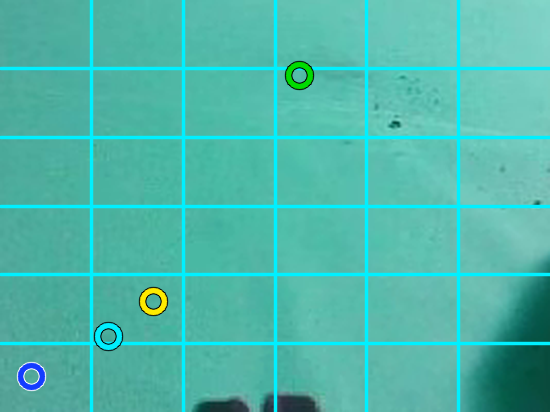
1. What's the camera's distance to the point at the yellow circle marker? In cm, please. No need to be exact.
32 cm.
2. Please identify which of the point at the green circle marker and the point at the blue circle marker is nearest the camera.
The point at the blue circle marker.
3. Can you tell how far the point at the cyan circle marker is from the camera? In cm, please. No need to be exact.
31 cm.
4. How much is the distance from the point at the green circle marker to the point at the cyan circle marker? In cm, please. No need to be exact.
17 cm.
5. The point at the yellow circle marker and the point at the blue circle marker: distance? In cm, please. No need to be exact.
5 cm.
